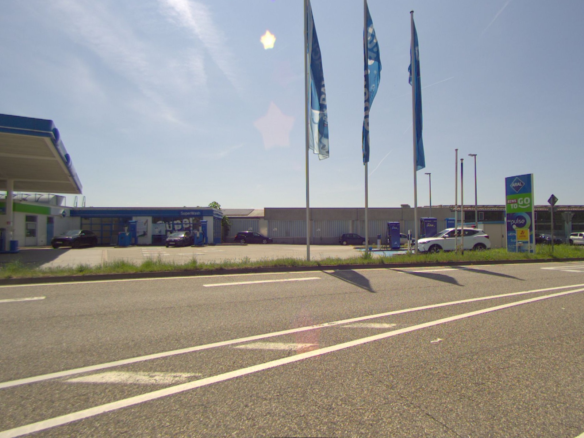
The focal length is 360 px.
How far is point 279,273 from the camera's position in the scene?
944 centimetres

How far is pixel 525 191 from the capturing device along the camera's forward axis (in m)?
16.9

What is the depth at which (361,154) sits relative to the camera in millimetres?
13806

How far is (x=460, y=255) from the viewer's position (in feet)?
45.1

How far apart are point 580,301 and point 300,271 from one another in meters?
6.25

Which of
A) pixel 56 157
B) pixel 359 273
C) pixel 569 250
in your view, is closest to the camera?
pixel 359 273

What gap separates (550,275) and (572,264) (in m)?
4.30

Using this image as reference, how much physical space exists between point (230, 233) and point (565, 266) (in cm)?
3889

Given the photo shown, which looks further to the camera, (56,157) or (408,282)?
(56,157)

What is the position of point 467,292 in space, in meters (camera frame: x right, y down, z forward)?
(3.60, 1.45, 7.23)

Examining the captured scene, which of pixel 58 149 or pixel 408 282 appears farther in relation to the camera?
pixel 58 149

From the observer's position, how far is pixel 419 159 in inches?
594

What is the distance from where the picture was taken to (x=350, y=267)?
36.2 feet

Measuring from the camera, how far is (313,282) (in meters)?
8.27

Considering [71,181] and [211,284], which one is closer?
[211,284]

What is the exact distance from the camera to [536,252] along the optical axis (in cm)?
1555

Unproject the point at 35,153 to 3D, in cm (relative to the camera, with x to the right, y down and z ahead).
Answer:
(-1285, -318, 1855)

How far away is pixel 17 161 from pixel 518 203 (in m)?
27.2

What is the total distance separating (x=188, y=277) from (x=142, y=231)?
107ft

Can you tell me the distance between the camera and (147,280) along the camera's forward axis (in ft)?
26.6

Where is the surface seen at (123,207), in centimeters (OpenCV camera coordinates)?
(-1764, -119, 3838)

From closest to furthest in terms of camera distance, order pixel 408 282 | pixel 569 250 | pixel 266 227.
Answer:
1. pixel 408 282
2. pixel 569 250
3. pixel 266 227

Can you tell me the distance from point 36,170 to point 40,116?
1172cm
